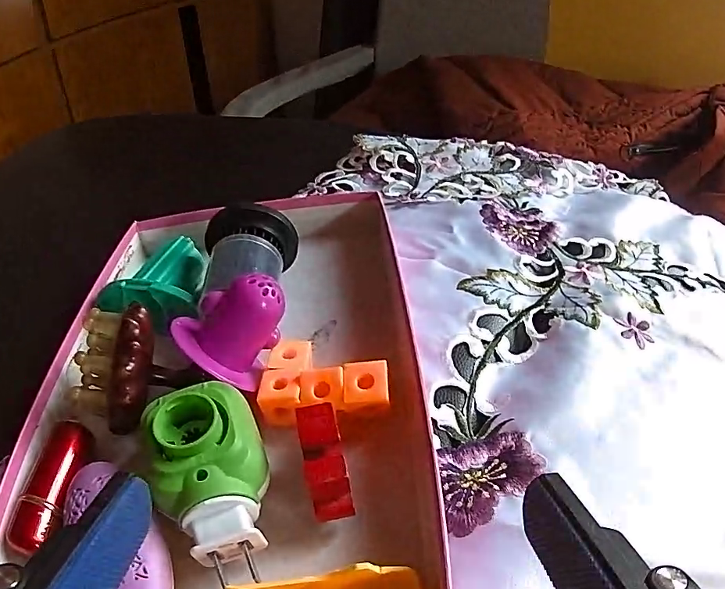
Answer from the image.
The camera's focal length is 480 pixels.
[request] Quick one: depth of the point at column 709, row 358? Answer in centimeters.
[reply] ~24.4 cm
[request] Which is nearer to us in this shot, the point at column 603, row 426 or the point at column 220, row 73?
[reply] the point at column 603, row 426
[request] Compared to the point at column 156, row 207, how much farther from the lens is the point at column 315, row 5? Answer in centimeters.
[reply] ~86.1 cm
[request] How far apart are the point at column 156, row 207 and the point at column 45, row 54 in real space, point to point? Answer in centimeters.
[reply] ~71.6 cm
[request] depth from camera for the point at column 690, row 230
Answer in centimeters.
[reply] ~35.8 cm
